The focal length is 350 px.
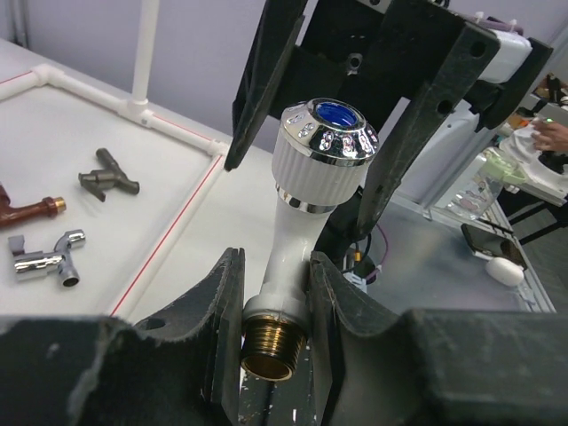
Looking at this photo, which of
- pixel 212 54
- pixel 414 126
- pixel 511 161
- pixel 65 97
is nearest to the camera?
pixel 414 126

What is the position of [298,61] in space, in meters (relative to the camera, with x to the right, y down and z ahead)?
(0.008, -0.094, 0.214)

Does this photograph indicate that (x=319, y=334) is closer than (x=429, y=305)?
Yes

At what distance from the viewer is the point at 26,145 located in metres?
0.537

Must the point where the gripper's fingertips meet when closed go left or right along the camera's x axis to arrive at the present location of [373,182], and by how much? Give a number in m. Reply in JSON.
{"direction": "right", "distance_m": 0.053}

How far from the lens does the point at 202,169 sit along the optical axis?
65.6cm

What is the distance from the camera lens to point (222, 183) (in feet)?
2.136

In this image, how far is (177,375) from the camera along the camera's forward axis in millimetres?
52

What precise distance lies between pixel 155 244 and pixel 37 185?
199 mm

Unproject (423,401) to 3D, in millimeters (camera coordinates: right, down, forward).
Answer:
(15, 20, 37)

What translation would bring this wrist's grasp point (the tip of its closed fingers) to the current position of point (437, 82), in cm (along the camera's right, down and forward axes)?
(8.4, -8.8, 3.3)

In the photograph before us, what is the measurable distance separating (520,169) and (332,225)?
25.10 inches

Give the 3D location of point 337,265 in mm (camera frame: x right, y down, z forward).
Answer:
(89, 86, 589)

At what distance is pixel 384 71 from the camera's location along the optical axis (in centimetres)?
20.6

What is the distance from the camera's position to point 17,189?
476 millimetres

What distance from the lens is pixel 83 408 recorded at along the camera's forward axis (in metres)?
0.030

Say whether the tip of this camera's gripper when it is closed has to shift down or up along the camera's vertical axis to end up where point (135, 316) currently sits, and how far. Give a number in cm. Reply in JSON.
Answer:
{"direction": "down", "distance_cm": 10.2}

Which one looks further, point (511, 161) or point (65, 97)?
point (511, 161)

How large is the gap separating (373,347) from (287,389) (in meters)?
0.418

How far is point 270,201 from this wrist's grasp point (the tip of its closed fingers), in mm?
521

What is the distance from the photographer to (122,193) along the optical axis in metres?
0.540

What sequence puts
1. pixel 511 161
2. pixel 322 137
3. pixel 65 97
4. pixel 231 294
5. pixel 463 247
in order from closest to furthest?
pixel 231 294, pixel 322 137, pixel 65 97, pixel 463 247, pixel 511 161

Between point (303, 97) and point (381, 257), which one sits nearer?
point (303, 97)

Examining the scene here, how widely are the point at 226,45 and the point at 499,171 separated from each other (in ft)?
2.308

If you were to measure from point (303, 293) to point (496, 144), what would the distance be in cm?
91.1

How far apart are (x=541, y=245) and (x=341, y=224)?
2.927 meters

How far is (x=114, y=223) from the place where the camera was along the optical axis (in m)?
0.495
